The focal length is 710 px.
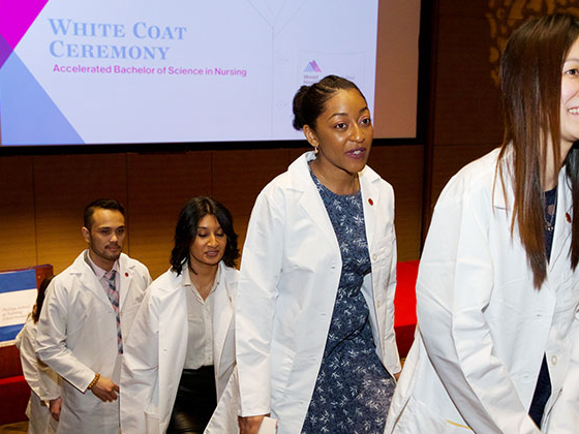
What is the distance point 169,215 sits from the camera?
714 cm

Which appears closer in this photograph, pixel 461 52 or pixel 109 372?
pixel 109 372

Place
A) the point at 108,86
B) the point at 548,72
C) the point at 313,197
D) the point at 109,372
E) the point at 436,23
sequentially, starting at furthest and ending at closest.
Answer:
1. the point at 436,23
2. the point at 108,86
3. the point at 109,372
4. the point at 313,197
5. the point at 548,72

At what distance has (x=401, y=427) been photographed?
169cm

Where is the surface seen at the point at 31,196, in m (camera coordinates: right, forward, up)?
(-2.32, 6.52, 0.18)

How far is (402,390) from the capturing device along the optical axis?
1714 millimetres

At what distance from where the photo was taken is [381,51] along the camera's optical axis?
7.69 meters

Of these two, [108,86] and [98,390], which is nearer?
[98,390]

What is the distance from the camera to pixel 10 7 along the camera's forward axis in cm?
604

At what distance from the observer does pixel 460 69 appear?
26.8ft

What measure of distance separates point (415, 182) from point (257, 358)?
6271 mm

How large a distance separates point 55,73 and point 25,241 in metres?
1.53

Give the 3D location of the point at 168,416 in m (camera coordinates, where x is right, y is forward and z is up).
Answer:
(-0.49, 2.90, -0.81)

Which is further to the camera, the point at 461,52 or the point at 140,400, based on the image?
the point at 461,52

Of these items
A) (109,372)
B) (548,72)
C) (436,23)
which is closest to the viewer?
(548,72)

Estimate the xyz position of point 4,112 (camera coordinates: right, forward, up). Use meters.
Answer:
(-2.43, 6.20, 0.90)

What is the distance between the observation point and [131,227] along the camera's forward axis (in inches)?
275

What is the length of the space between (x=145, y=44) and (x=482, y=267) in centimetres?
555

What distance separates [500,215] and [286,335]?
40.1 inches

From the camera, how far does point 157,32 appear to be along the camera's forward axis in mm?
6523

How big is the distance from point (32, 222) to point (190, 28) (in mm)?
2294

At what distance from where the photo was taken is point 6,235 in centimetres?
648

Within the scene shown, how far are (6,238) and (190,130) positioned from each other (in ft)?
6.34
